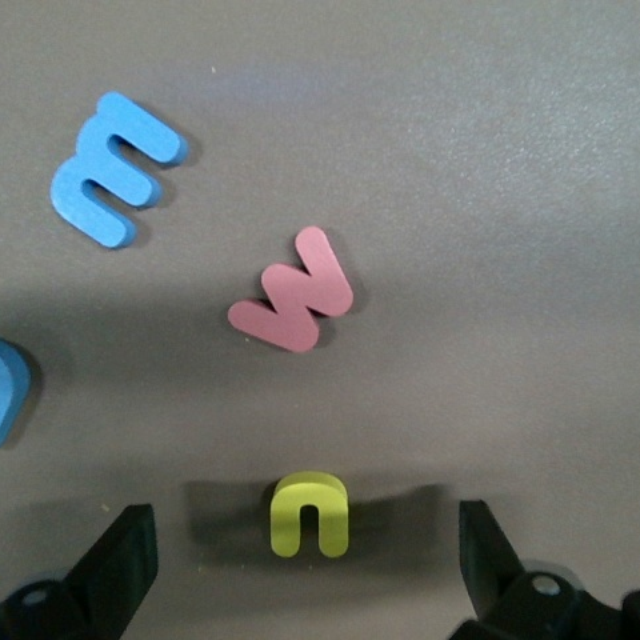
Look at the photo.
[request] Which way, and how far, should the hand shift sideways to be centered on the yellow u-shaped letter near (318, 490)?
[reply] right 0.3 cm
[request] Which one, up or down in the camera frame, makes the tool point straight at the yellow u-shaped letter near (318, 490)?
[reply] up
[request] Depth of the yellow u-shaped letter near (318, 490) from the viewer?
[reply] 15.2 cm
